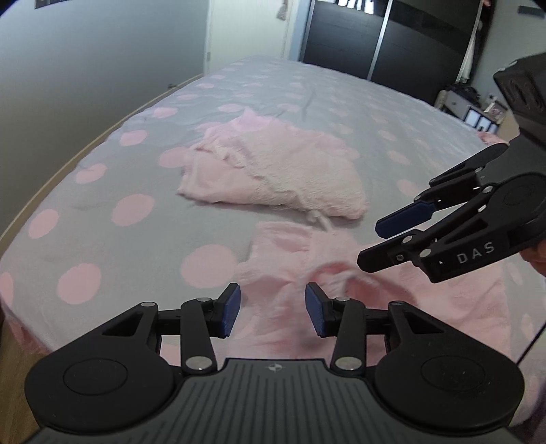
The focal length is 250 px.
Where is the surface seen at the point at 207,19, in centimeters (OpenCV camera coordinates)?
(-67.5, -210.5, 186.1)

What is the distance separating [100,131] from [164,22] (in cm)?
100.9

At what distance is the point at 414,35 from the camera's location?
1.633 m

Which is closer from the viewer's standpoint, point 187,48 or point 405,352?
point 405,352

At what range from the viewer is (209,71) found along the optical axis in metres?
2.348

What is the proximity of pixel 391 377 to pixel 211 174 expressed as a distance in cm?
40.3

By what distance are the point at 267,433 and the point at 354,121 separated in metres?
0.862

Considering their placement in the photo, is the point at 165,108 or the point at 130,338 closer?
the point at 130,338

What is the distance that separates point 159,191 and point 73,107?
1228 mm

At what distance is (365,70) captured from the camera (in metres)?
2.061

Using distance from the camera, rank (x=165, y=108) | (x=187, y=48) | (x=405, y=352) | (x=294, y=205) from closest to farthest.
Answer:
(x=405, y=352) < (x=294, y=205) < (x=165, y=108) < (x=187, y=48)

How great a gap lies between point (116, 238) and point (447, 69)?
9.605ft

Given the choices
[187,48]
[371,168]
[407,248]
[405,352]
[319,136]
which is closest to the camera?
[405,352]

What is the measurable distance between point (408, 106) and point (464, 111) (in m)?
0.860

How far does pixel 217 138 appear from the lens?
461mm

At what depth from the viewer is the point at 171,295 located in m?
0.289

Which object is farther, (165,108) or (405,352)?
(165,108)

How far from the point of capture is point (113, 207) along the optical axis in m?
0.366

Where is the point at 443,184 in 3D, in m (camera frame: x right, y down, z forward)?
(0.134, -0.035, 0.168)

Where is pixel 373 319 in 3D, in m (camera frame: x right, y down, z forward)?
(0.038, 0.036, 0.090)

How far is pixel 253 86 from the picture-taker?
2.808ft

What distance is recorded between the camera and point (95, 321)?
0.241 metres

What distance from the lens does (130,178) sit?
41.8 centimetres
